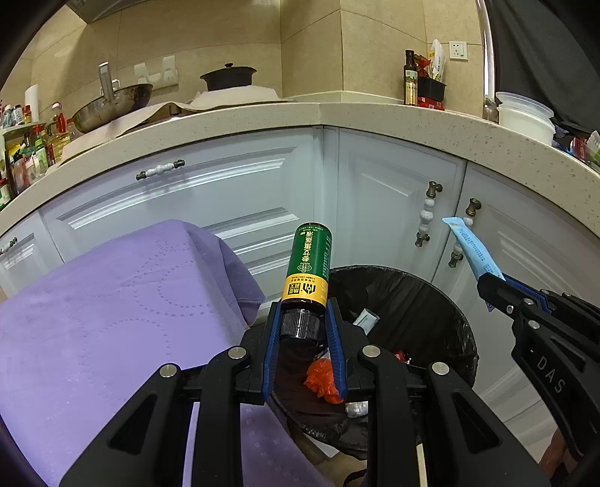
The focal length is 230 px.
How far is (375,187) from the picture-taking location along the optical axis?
46.5 cm

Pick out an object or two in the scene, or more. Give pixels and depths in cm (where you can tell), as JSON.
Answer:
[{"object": "steel wok", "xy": [112, 105]}, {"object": "black lidded pot", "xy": [227, 76], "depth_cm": 55.5}, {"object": "power socket", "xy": [458, 51]}, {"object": "speckled stone bench", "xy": [375, 112], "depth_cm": 35.2}]

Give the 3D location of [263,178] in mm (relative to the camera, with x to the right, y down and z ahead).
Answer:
(-104, -186, 559)

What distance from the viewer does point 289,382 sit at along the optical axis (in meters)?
0.273

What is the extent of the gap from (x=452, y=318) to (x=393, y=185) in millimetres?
272

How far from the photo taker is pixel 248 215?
0.600m

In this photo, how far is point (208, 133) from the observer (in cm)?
42.1

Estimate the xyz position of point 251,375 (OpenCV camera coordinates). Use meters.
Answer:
(-0.018, 0.042, 0.068)

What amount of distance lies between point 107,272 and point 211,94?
1.907ft

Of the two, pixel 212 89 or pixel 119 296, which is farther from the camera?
pixel 212 89

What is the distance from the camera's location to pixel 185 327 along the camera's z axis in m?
0.179

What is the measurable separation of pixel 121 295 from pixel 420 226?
44.2 centimetres

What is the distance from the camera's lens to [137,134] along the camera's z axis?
342mm

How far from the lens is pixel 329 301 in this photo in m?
0.115

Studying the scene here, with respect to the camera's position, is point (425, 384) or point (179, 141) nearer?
point (425, 384)

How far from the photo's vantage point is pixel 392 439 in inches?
1.54

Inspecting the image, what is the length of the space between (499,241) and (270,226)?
0.558m
